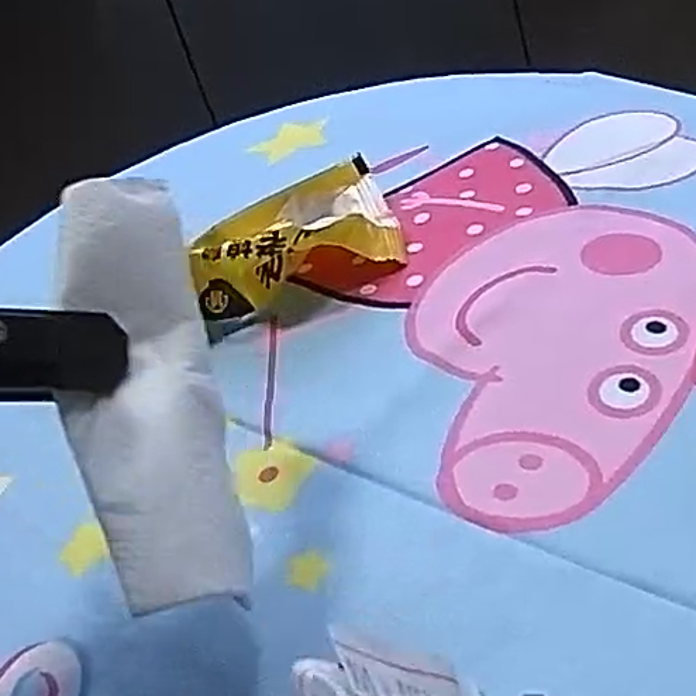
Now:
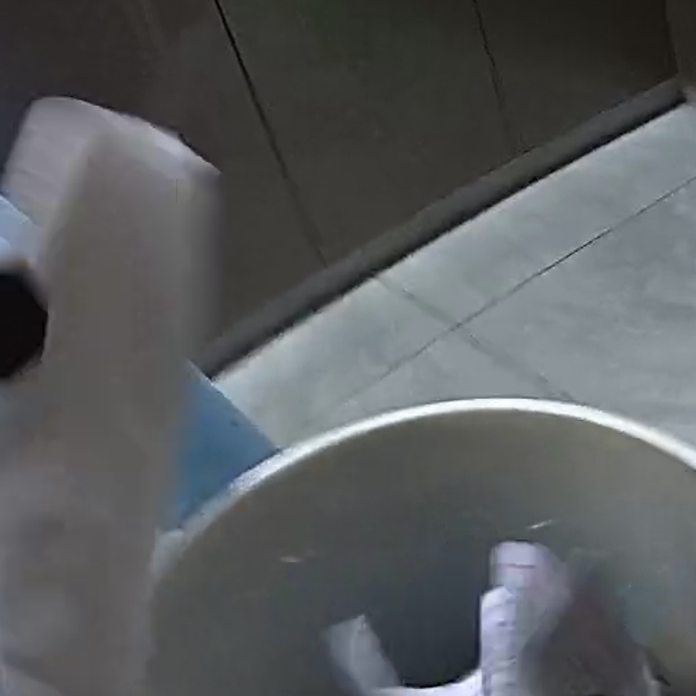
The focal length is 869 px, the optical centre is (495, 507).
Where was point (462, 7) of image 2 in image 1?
out of view
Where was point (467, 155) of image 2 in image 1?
out of view
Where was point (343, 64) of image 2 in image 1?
out of view
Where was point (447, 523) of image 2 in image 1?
out of view
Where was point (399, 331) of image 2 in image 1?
out of view
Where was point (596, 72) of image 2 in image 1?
out of view
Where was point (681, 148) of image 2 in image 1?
out of view
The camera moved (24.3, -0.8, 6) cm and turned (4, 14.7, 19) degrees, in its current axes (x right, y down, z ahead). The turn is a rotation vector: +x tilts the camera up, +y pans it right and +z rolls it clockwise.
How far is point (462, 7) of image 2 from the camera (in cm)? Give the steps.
In image 1: out of view, so can't triangulate
Depth by eye ≈ 103.0 cm
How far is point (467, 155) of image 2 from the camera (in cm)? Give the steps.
In image 1: out of view, so can't triangulate
Depth by eye ≈ 117.3 cm
